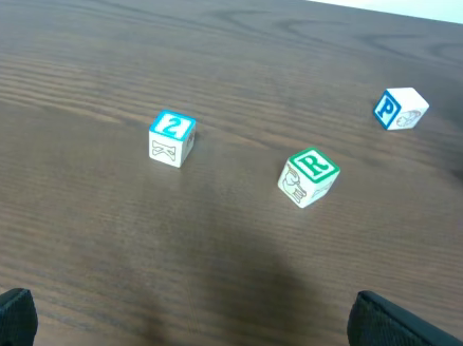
<question>left or right for the white block at x=173, y=128</question>
<answer>Left</answer>
<question>After going 40 cm forward, am I still short of the white block at x=173, y=128? Return a boolean.</question>
<answer>False</answer>
